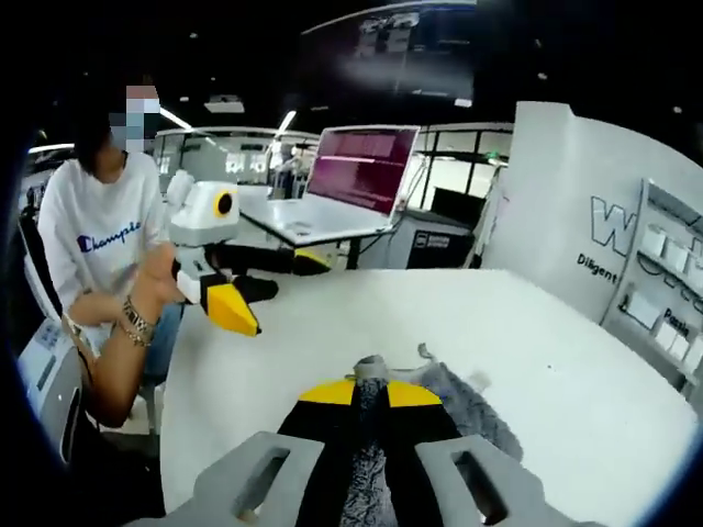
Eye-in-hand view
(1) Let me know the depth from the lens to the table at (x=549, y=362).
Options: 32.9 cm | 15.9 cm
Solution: 32.9 cm
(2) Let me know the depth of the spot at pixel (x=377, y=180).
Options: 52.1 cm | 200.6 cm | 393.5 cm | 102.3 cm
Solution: 52.1 cm
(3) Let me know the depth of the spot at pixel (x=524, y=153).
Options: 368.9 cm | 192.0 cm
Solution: 192.0 cm
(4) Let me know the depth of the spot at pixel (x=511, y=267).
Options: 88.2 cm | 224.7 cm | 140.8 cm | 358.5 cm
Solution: 224.7 cm
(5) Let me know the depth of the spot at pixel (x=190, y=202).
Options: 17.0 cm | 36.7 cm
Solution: 17.0 cm
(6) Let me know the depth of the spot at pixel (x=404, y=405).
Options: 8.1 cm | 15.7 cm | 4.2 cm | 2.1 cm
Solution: 8.1 cm
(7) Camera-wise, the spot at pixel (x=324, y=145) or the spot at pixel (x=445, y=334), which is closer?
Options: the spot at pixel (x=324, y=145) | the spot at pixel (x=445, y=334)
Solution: the spot at pixel (x=445, y=334)
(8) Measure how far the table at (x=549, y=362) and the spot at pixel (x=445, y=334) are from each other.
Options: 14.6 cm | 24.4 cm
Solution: 24.4 cm
